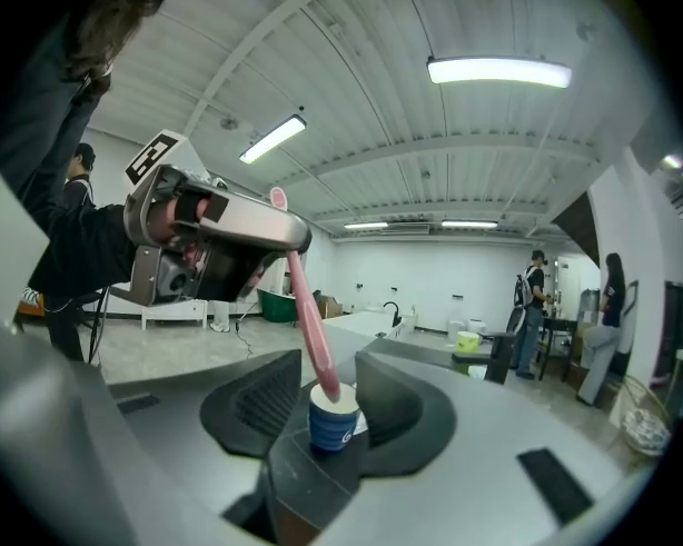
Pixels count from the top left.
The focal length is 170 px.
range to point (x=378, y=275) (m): 4.92
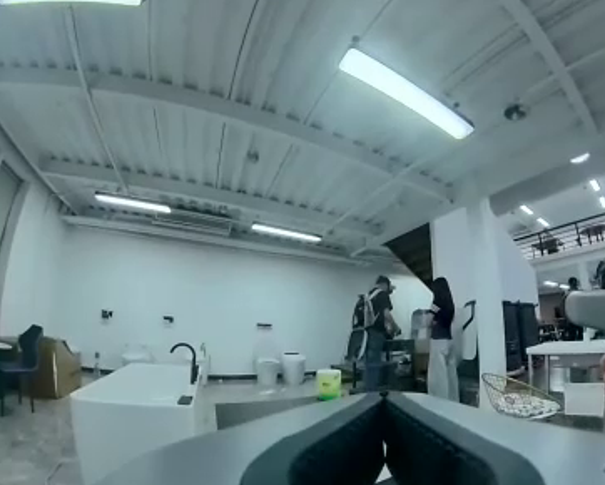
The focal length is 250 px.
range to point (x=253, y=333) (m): 4.68
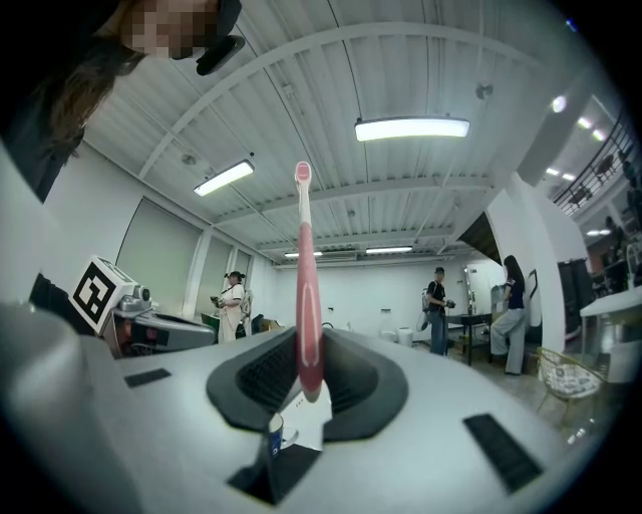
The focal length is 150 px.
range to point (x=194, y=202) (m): 2.58
